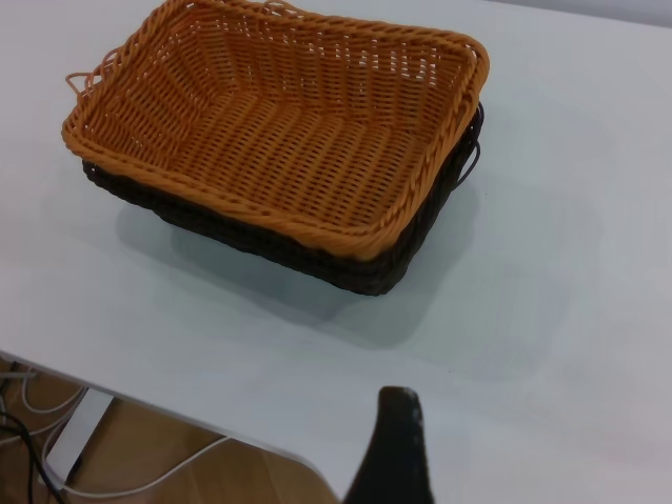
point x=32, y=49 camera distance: 0.774 m
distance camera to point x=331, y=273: 0.470 m
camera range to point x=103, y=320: 0.554 m
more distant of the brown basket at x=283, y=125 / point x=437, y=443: the brown basket at x=283, y=125
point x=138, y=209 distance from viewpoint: 0.620 m
